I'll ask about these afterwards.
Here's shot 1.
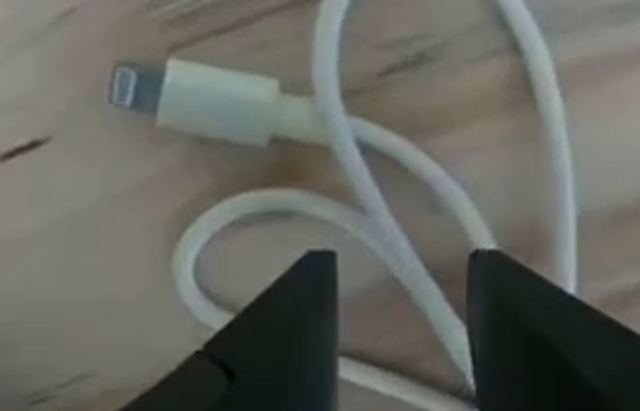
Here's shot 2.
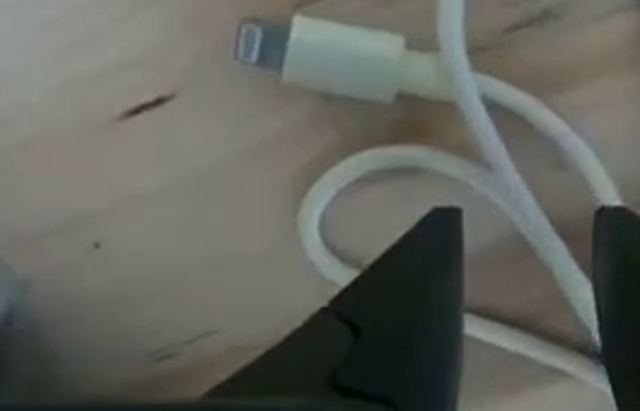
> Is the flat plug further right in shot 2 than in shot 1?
yes
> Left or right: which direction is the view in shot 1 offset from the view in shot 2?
right
